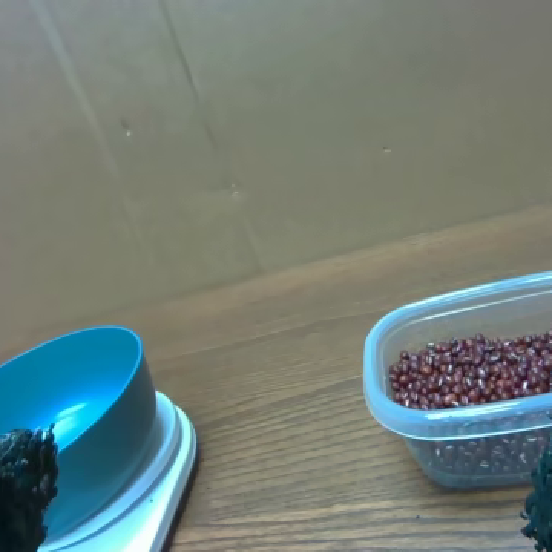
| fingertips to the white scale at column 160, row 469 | left by 0.10 m, down by 0.19 m, forward by 0.18 m |
